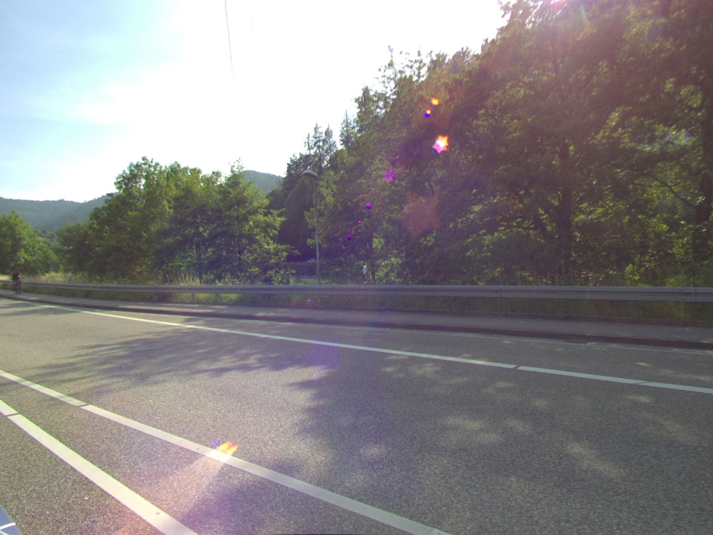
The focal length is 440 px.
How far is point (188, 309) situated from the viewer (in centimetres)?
1618

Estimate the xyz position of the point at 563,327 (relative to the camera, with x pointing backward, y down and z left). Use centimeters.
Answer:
(-1055, 134, -469)

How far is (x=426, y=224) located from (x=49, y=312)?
15577 mm

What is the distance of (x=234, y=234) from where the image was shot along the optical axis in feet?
78.1

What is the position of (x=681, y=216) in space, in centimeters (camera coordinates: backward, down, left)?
(-1989, -210, -1365)

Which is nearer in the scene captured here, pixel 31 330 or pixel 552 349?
pixel 552 349

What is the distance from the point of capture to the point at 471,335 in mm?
10484

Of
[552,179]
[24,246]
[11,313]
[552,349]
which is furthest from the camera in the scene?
[24,246]

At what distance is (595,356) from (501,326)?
3.00 m

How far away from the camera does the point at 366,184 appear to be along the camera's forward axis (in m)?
21.1

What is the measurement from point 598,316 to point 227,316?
10.4 meters

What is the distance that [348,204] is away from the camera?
23.6m

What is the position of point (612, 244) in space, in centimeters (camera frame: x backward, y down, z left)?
(-1399, -68, -765)

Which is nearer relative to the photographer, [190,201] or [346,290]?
[346,290]

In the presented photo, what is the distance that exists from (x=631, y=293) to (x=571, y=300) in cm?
126

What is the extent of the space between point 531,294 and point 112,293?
62.1 feet

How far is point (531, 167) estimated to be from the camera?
46.5 ft

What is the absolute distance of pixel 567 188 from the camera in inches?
581

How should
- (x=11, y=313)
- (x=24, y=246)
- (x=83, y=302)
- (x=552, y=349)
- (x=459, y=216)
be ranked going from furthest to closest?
(x=24, y=246) > (x=83, y=302) > (x=11, y=313) > (x=459, y=216) > (x=552, y=349)

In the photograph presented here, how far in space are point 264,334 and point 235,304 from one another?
6.00 metres

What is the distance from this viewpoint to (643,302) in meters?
10.9

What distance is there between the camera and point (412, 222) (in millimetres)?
18292

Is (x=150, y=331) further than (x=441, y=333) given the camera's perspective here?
Yes
